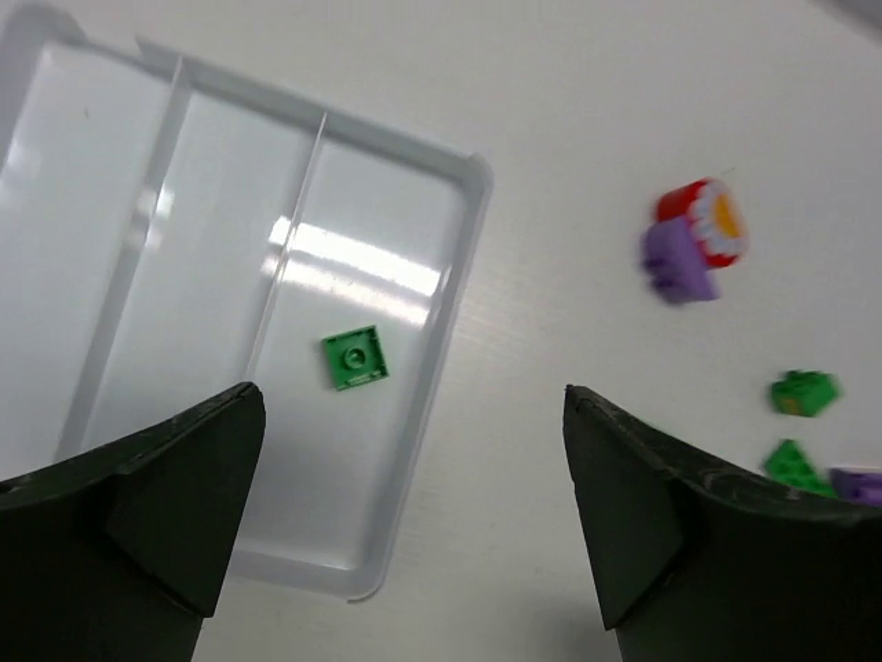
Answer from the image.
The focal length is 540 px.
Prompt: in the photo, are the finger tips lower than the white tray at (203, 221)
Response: Yes

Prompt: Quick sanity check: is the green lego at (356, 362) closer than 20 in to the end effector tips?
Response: Yes

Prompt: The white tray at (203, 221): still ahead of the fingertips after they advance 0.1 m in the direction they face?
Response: Yes

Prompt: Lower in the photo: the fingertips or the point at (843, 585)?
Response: The point at (843, 585)

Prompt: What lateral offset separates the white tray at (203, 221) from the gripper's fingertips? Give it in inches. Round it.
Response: 5 to the left

